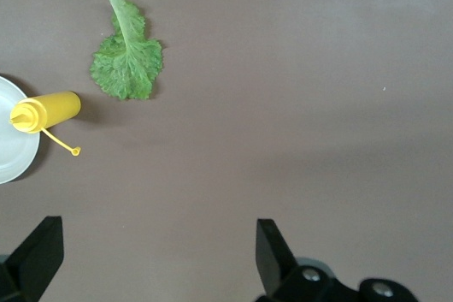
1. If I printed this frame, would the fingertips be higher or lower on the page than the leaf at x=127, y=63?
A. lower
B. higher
A.
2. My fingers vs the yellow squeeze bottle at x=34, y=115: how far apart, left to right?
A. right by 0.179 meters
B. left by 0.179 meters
B.
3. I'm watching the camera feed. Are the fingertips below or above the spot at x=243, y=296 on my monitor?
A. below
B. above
B.
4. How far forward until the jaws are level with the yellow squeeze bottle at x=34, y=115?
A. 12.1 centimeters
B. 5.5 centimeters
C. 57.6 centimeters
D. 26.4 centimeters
D.
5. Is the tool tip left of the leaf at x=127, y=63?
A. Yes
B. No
B.
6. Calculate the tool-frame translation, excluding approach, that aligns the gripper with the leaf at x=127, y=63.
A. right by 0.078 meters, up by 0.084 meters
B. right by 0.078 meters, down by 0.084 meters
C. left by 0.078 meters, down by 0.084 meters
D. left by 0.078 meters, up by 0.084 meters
D.
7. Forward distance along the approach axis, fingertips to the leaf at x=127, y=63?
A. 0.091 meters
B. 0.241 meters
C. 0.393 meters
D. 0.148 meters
C.
